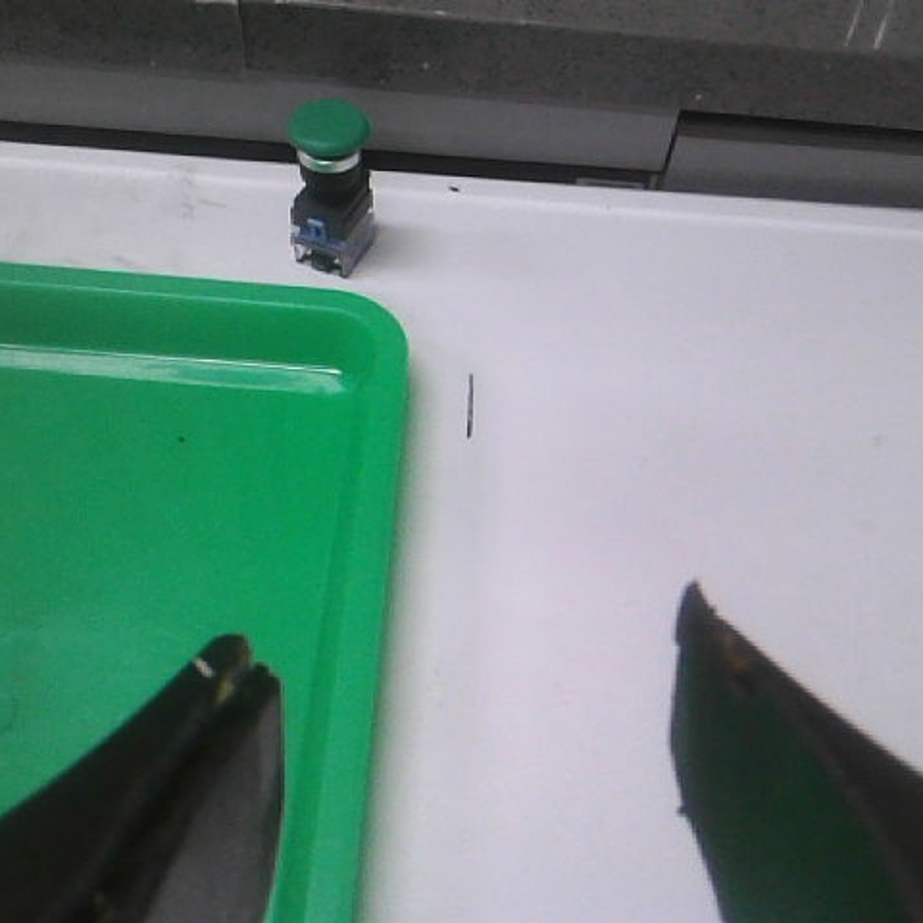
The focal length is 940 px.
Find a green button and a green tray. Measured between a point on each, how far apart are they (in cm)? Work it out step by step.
Green button: pixel (327, 129), depth ≈ 42.3 cm
Green tray: pixel (108, 470), depth ≈ 39.0 cm
Offset in the image plane ≈ 17.3 cm
Depth offset = 42.3 - 39.0 = 3.3 cm
Straight-line distance = sqrt(offset in the image plane^2 + depth offset^2) = sqrt(17.3^2 + 3.3^2) = 17.6 cm
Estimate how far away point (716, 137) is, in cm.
51.1
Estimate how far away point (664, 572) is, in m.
0.382
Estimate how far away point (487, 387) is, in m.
0.436
